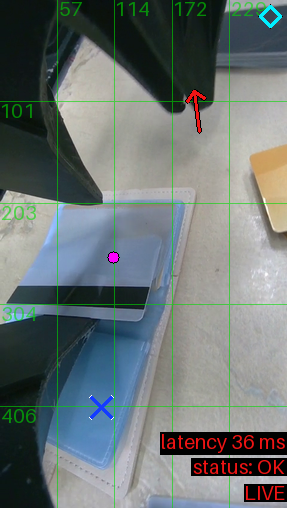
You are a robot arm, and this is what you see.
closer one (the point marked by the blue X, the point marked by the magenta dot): point marked by the blue X
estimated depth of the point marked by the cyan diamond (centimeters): 20
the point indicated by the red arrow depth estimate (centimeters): 14
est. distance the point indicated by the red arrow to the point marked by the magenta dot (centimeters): 10
